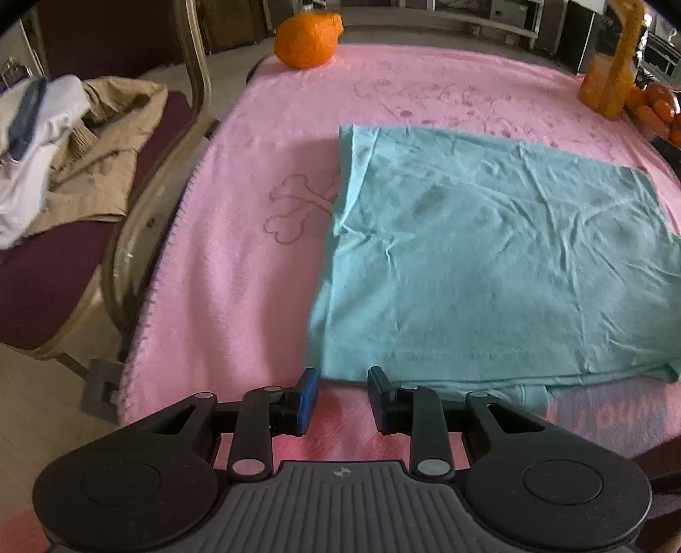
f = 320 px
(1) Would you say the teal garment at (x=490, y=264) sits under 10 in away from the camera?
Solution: Yep.
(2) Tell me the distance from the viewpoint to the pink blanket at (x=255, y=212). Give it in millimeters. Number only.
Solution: 240
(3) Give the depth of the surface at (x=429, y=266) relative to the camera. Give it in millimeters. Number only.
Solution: 202
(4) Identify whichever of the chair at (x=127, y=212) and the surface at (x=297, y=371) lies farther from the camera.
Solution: chair at (x=127, y=212)
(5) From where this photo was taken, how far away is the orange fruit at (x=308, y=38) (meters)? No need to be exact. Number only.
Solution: 0.33
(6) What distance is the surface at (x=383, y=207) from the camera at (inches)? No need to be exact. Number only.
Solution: 9
